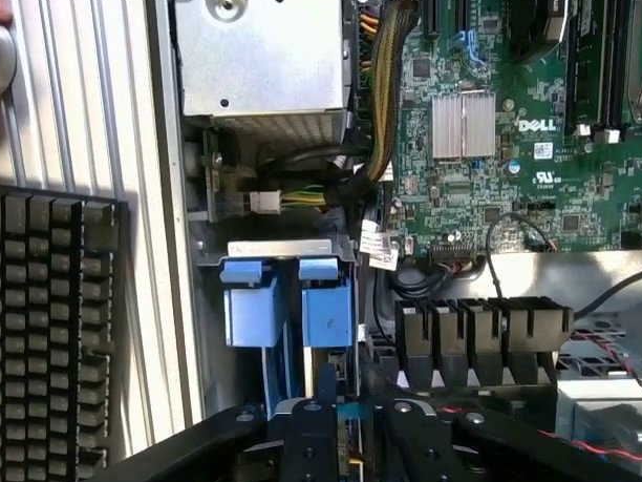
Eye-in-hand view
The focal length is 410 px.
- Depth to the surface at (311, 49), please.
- 6.2 inches, roughly.
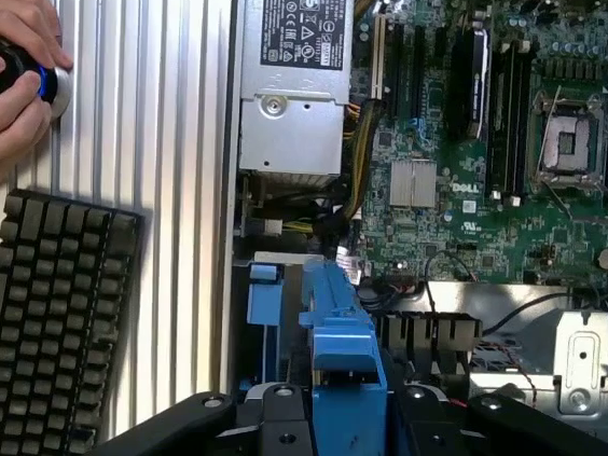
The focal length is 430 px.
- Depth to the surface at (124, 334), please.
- 16.8 inches, roughly.
